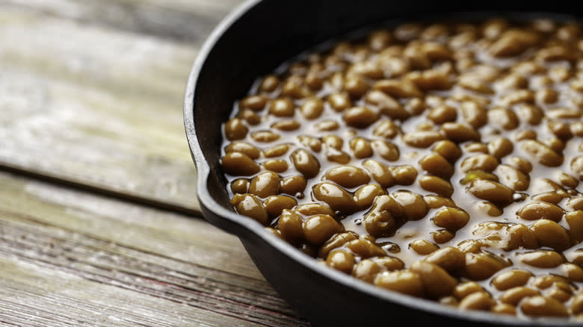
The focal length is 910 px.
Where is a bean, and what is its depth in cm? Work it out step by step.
Location: (400, 282)
Edges: (376, 278), (422, 286)
Size in pixels = √((422 − 376)² + (286 − 278)²) = 47 px
Physical size ≈ 1.2 cm
Distance = focal length × physical size / size in pixels = 910 × 1.2 / 47 = 23.2 cm
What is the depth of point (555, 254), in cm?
24.5
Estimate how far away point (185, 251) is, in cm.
29.6
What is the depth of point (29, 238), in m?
0.30
